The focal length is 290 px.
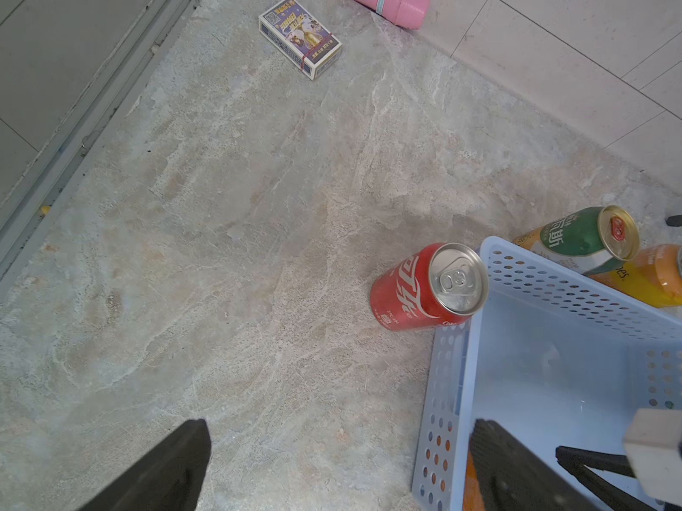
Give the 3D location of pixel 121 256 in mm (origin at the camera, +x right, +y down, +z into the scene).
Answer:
(-199, 1, 259)

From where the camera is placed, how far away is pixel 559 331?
0.36m

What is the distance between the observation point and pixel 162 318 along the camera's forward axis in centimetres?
25.4

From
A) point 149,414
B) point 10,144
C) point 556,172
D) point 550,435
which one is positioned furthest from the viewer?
point 556,172

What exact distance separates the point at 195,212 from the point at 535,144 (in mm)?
486

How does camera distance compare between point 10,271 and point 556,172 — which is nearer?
point 10,271

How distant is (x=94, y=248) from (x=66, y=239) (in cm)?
2.3

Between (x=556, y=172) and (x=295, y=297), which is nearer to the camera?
(x=295, y=297)

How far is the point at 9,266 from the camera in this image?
0.24m

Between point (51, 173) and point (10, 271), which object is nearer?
point (10, 271)

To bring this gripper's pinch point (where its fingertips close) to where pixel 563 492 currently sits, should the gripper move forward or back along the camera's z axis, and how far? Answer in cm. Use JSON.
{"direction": "back", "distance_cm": 3.4}

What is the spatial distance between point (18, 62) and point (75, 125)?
5.4 centimetres

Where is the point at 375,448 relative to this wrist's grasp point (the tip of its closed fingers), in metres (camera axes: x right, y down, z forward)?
(0.034, 0.122, 0.179)

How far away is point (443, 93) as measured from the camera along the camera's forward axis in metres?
0.42

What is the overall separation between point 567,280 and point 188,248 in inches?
15.35

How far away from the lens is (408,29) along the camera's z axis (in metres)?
0.44

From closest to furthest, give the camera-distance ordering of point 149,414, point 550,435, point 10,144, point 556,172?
point 149,414, point 10,144, point 550,435, point 556,172

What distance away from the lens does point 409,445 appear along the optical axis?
0.28 metres

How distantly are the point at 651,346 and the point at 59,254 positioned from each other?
2.274ft

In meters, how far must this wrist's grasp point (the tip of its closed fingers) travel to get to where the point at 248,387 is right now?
0.19

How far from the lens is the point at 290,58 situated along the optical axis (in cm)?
36.4

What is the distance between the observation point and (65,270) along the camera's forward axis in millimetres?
245

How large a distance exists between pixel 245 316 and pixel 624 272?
43.2cm

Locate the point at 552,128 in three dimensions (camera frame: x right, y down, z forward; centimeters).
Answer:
(33.9, -18.9, 46.7)

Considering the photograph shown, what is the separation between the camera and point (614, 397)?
0.36 m

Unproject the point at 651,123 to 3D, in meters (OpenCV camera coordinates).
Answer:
(0.502, -0.199, 0.472)

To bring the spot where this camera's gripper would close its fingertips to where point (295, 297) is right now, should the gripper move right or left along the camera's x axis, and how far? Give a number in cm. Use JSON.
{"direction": "left", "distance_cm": 4.7}
